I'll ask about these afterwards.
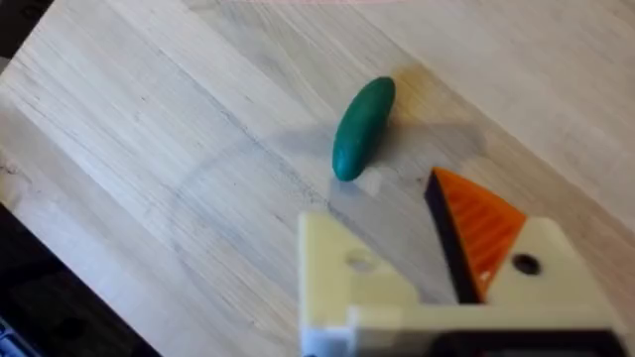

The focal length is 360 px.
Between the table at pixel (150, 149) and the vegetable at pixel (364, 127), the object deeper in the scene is the table.
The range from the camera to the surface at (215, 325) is 332 mm.
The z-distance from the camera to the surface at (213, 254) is 335 mm.
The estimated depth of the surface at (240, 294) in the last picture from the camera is 329 mm.
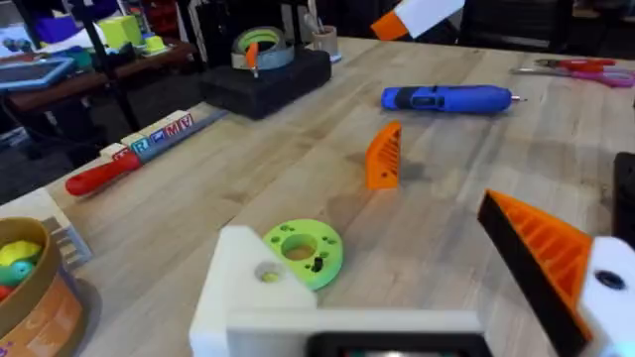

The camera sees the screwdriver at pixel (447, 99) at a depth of 586 mm.
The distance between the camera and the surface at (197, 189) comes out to 506 mm.
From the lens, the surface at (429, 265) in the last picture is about 363 mm away.
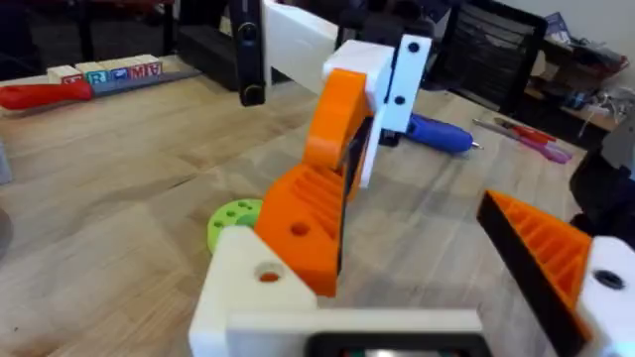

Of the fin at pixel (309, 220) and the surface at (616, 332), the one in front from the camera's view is the surface at (616, 332).
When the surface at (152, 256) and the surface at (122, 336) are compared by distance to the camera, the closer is the surface at (122, 336).
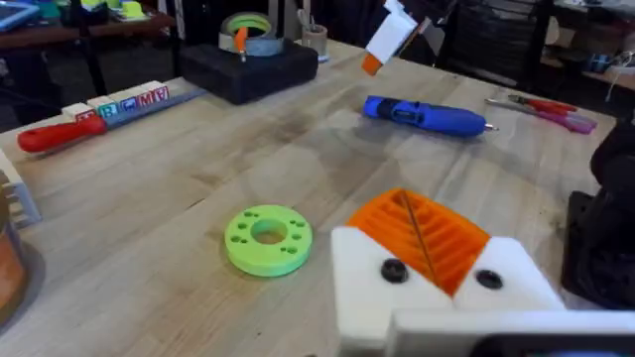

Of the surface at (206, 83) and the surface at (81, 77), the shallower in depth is the surface at (206, 83).
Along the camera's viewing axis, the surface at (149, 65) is 2888 mm out.
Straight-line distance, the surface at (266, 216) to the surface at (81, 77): 2847 mm.
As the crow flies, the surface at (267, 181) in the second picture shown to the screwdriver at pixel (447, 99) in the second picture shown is 322 mm.
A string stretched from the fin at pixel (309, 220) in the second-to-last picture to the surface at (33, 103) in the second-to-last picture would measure 478 mm.
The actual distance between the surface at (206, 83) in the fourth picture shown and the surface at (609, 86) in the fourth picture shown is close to 1742 mm.
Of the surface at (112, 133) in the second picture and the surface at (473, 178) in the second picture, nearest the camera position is the surface at (473, 178) in the second picture.
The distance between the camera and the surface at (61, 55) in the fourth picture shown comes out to 2916 mm.
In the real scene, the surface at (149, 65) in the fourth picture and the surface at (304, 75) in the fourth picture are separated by 2617 mm, point to point.
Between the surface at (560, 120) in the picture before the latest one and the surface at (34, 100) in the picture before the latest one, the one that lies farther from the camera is the surface at (560, 120) in the picture before the latest one.
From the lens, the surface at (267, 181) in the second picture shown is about 505 mm away.
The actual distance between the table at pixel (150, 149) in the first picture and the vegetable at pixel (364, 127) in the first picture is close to 209 mm.
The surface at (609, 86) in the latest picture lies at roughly 1562 mm from the camera.
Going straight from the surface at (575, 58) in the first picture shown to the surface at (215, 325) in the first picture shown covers 384 mm.
